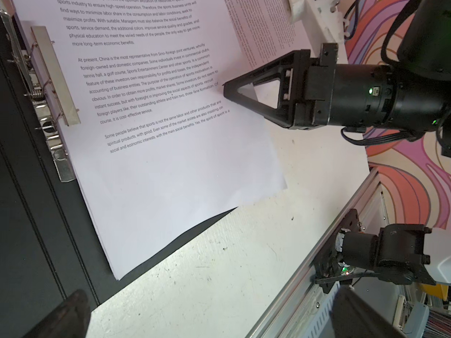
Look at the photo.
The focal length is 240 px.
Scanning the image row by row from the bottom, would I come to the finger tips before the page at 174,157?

yes

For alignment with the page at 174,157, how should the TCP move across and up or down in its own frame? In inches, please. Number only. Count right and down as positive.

-1.4, 0.9

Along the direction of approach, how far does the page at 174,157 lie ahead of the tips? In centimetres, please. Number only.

18.3

